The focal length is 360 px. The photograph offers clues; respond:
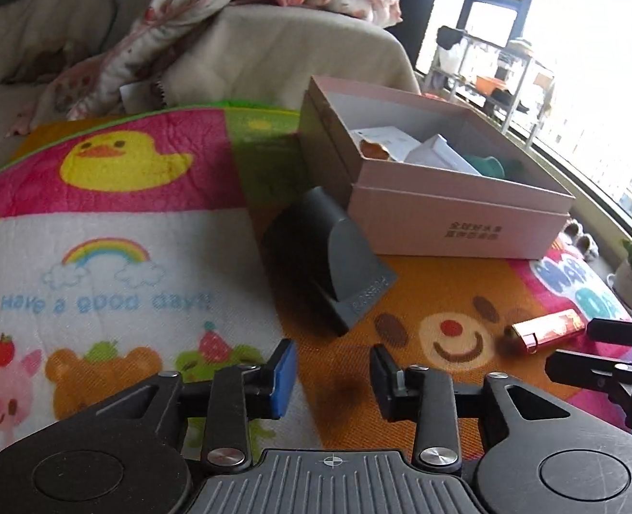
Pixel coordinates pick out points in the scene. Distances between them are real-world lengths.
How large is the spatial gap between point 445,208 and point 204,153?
21.2 cm

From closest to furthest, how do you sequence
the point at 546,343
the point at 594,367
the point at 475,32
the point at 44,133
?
1. the point at 594,367
2. the point at 546,343
3. the point at 44,133
4. the point at 475,32

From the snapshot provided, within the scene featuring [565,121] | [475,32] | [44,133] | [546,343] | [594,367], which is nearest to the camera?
[594,367]

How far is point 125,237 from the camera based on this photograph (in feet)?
0.667

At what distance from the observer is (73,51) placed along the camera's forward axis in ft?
1.950

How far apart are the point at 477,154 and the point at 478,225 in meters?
0.173

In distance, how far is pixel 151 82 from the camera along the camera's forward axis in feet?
1.308

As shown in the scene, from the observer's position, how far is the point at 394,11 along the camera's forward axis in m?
0.544

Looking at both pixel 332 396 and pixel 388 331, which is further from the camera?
pixel 388 331

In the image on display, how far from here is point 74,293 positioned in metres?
0.162

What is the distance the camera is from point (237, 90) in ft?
1.369

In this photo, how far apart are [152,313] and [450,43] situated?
2.736 meters

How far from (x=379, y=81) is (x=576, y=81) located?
2271 millimetres

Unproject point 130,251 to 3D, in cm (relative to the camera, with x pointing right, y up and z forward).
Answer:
(-11.1, 0.4, 19.6)

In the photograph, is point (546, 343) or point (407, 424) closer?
point (407, 424)

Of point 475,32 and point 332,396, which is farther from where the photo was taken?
point 475,32

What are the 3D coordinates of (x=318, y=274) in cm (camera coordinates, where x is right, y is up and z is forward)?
(0.1, -0.9, 18.1)

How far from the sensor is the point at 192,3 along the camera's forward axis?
36.0cm

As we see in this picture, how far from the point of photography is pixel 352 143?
207 millimetres

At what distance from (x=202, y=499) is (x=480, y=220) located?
9.33 inches

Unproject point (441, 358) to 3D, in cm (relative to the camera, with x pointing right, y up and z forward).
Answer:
(6.8, -5.5, 18.2)

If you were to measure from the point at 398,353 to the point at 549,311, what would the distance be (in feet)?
0.461

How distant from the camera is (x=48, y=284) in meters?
0.161
